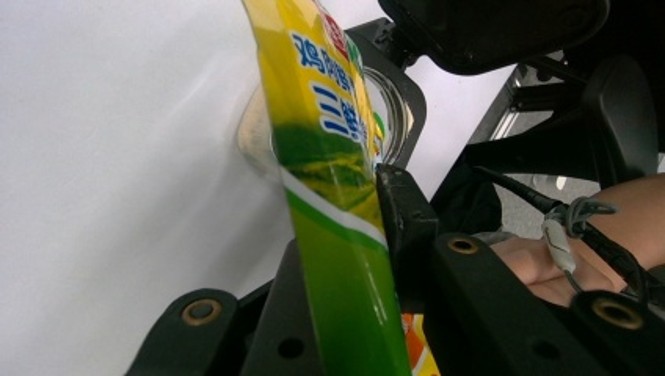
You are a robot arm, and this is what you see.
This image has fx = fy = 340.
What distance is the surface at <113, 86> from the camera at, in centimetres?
18.3 cm.
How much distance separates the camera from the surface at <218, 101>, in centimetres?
21.1 cm.
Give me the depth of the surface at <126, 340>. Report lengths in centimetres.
20.5 cm.
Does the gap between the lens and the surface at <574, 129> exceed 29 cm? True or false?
True.
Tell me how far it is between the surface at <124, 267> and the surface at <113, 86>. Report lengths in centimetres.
10.3 cm.
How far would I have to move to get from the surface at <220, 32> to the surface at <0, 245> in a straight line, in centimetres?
16.2 cm.
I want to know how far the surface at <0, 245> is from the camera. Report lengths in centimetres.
16.9 cm.
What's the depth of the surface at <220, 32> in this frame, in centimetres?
20.6 cm.
